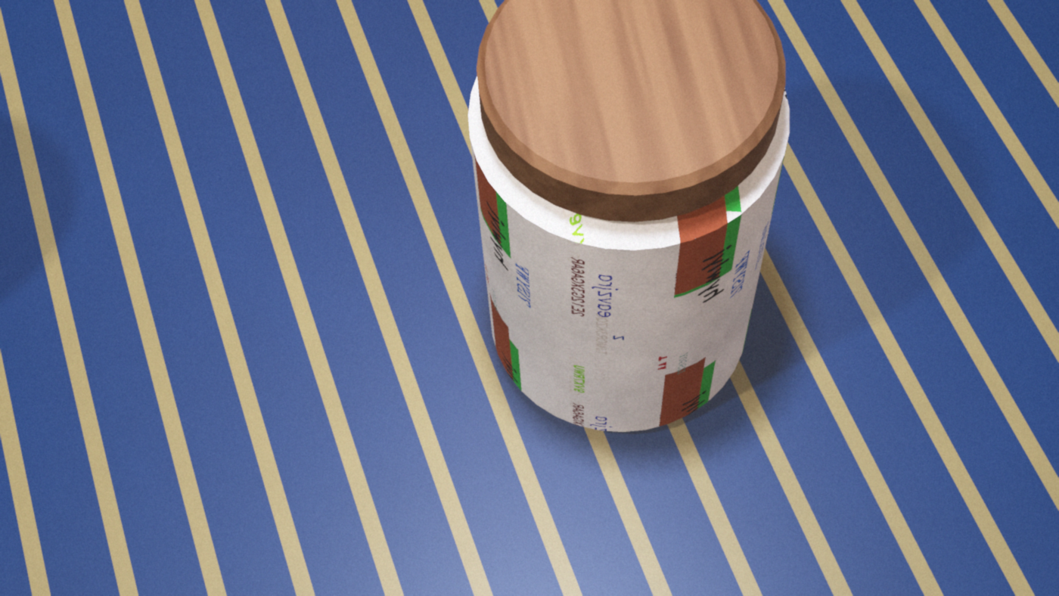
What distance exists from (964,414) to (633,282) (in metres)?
0.137

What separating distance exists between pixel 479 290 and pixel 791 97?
125 mm

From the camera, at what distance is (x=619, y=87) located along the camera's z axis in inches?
13.13

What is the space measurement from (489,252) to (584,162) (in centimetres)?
6.6

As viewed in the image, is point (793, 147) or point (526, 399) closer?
point (526, 399)

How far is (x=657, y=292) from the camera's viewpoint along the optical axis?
35.4 cm

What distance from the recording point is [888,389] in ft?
1.429

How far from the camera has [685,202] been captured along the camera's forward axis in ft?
1.075

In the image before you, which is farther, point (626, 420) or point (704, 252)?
point (626, 420)

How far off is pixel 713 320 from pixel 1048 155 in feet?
0.523

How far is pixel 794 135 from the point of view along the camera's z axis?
1.577 feet

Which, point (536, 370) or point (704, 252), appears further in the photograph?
point (536, 370)

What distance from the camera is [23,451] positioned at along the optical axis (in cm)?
43.4

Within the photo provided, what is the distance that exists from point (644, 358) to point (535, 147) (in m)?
0.081

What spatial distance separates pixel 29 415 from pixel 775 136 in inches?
9.38

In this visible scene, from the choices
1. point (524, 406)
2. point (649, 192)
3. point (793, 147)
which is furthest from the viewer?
point (793, 147)

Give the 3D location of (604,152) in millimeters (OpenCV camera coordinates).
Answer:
(17, -32, 325)

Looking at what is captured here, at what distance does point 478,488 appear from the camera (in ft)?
1.392

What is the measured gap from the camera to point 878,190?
1.540ft

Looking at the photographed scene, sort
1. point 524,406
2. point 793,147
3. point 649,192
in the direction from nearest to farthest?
point 649,192
point 524,406
point 793,147

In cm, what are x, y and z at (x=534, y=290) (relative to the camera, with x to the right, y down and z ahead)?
(0.1, -0.2, 36.9)

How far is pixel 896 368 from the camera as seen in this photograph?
0.439 meters

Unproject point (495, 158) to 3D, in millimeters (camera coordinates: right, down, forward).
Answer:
(-8, -33, 345)
